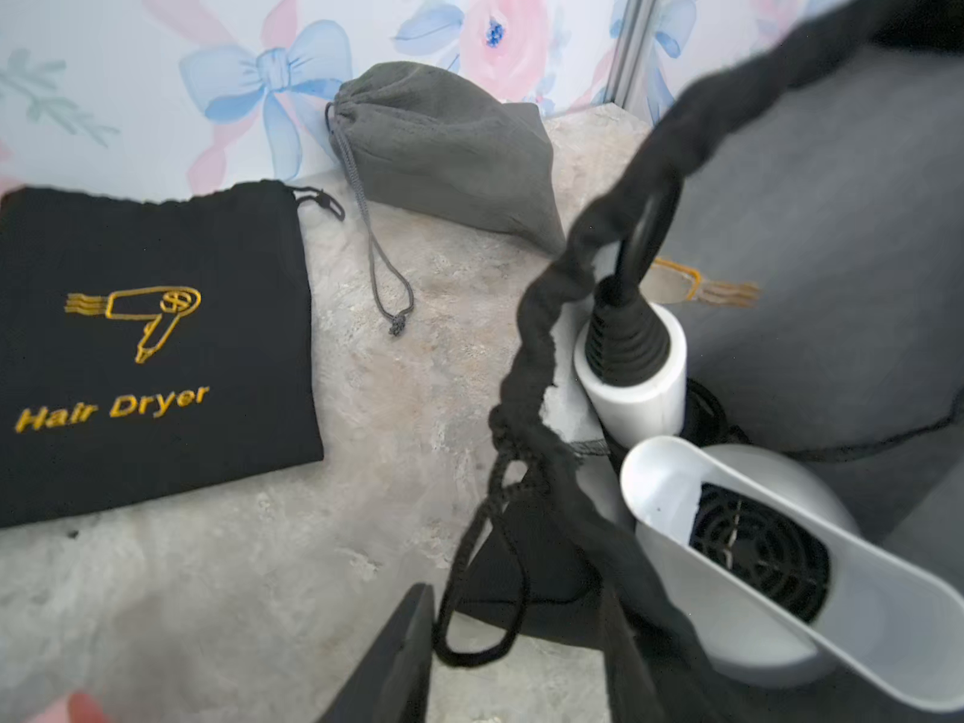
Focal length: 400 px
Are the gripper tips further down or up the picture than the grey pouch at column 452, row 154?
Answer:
Down
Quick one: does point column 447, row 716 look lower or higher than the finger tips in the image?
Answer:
Lower
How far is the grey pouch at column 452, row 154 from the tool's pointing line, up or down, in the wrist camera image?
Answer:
85 mm up
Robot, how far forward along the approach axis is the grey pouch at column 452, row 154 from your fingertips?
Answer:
297 mm
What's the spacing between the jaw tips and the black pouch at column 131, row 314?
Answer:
321 mm
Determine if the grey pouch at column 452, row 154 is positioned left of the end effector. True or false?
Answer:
True
